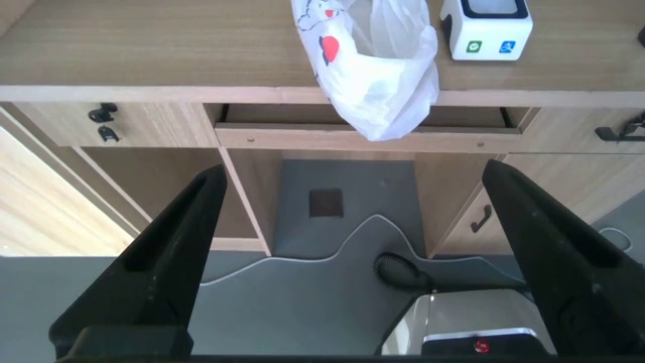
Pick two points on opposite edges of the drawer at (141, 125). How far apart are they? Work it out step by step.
Actual size: about 28.6 cm
Endpoints: (37, 125), (212, 125)
Size in pixels = 212 - 37 = 175 px
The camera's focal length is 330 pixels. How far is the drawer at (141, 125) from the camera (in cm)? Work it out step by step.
Distance from the camera = focal length * actual size / size in pixels = 330 * 28.6 / 175 = 53.9 cm
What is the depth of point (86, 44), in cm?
49.5
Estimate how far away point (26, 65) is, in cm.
47.1
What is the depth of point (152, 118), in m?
0.514
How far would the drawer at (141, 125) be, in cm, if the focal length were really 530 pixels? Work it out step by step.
Distance from the camera = focal length * actual size / size in pixels = 530 * 28.6 / 175 = 86.6 cm
